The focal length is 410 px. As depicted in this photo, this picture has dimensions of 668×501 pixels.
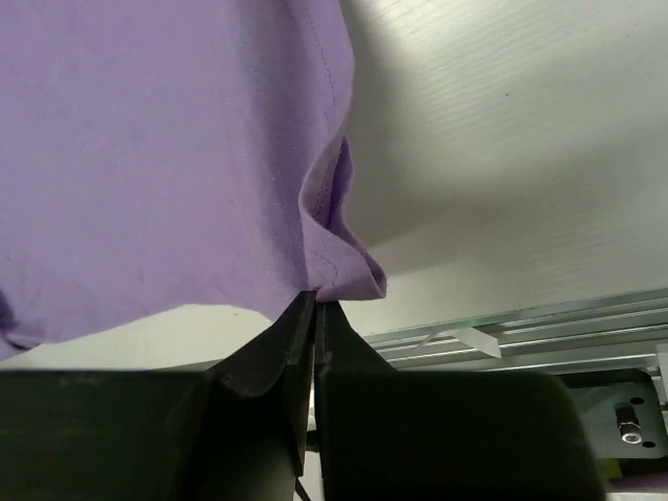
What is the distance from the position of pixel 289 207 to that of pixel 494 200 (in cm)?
10.1

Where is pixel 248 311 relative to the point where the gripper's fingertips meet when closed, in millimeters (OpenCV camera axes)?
(-56, 23, 147)

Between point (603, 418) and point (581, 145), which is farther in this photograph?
point (603, 418)

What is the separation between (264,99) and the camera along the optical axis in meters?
0.188

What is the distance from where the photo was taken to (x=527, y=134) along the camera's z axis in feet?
0.563

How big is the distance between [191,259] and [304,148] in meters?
0.126

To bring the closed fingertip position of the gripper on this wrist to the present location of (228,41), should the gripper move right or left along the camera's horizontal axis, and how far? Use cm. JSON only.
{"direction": "left", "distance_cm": 4.1}

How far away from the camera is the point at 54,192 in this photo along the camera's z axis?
11.24 inches

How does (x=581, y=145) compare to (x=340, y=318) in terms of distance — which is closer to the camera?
(x=340, y=318)

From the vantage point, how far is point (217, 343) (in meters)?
0.335

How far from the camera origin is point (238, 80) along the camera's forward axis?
0.616ft

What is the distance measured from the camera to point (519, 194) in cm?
18.8

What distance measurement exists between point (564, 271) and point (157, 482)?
216 millimetres

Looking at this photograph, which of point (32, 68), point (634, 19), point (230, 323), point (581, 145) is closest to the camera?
point (634, 19)

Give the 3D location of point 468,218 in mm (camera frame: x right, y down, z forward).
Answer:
(66, -19, 203)

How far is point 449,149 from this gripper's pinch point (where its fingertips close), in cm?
9.5

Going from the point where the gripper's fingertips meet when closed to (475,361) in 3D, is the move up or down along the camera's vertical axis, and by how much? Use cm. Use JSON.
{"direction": "down", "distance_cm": 5.2}

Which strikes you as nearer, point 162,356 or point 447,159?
point 447,159

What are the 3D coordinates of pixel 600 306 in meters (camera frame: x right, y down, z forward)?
(0.138, 0.026, 0.209)

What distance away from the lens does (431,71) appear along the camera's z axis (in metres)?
0.169

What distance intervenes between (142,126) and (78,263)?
154 mm

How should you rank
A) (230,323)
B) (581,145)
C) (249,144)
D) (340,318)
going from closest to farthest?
(340,318), (581,145), (249,144), (230,323)

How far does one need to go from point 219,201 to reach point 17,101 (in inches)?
5.55

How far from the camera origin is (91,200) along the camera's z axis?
278mm

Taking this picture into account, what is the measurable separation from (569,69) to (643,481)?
24.4cm

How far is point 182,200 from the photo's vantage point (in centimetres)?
25.0

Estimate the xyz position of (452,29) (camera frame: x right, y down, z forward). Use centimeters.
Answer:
(4.6, -8.9, 15.8)
